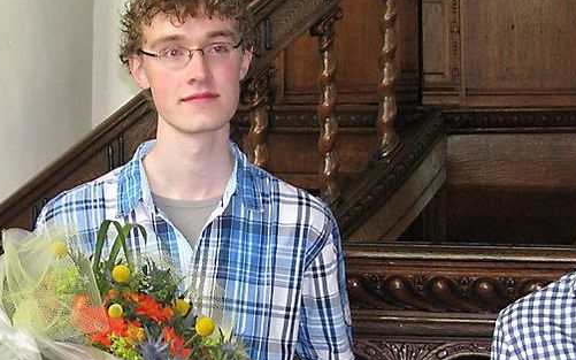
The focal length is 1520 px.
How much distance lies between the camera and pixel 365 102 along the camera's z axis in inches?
278

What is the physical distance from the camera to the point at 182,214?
8.00 feet

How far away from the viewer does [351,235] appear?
217 inches

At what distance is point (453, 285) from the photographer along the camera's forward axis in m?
2.95

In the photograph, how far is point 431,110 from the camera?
676cm

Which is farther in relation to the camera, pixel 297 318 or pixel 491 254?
pixel 491 254

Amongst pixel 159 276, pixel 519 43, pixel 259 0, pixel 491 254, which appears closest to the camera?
pixel 159 276

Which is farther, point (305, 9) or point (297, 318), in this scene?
point (305, 9)

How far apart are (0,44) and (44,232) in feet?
10.1

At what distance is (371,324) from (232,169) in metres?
0.67

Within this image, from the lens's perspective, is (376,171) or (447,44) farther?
(447,44)

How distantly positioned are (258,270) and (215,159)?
0.63 feet

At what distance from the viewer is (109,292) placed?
2.09 meters

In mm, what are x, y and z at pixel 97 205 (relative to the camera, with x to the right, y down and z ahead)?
(-307, 40, 2440)

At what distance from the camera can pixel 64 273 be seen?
6.89 feet

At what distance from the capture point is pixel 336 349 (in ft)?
8.06

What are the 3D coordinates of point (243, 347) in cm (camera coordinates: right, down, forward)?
(-6, 24, 216)

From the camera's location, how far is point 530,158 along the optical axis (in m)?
6.83

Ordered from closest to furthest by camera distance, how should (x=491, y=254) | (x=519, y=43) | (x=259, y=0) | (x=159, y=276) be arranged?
(x=159, y=276), (x=491, y=254), (x=259, y=0), (x=519, y=43)

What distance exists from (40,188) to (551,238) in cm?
262

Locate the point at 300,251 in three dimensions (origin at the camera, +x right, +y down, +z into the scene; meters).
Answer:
(0.02, 0.11, 2.43)

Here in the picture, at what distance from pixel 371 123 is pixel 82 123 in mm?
1778

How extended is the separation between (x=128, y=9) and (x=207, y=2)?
169 millimetres
